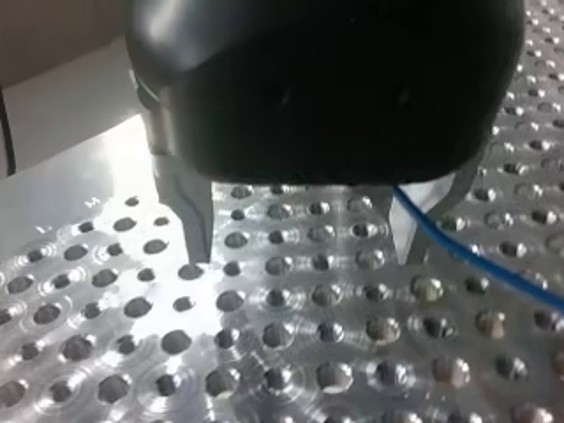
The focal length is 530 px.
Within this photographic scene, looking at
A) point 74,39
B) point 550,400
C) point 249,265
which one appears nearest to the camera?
point 550,400

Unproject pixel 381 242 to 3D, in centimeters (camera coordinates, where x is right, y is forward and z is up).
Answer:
(3.2, 17.3, -1.0)

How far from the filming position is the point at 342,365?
137 millimetres

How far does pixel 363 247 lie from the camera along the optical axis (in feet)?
0.564

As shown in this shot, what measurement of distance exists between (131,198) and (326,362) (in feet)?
0.359

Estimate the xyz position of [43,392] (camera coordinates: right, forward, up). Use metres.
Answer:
(-0.063, 0.139, -0.048)

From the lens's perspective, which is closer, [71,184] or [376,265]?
[376,265]

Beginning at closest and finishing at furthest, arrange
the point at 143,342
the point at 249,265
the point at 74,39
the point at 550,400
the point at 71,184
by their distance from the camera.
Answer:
the point at 550,400
the point at 143,342
the point at 249,265
the point at 71,184
the point at 74,39

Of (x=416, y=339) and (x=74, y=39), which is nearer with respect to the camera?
(x=416, y=339)

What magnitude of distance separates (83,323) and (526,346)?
12.2 cm

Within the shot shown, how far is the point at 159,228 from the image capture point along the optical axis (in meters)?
0.191

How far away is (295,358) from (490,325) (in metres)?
0.052

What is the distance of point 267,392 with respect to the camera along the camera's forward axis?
13.3 cm

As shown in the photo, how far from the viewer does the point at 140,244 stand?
0.608 ft

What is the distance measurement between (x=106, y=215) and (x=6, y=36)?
2377 millimetres

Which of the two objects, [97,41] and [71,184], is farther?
[97,41]

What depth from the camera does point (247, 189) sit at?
0.205 m

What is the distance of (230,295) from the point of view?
0.161m

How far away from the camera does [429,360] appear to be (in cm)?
13.6

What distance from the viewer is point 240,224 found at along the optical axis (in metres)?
0.188

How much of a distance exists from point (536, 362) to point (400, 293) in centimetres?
3.8

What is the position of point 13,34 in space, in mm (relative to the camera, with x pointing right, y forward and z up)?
(-1113, 2215, 733)

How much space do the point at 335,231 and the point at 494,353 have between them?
0.063 metres
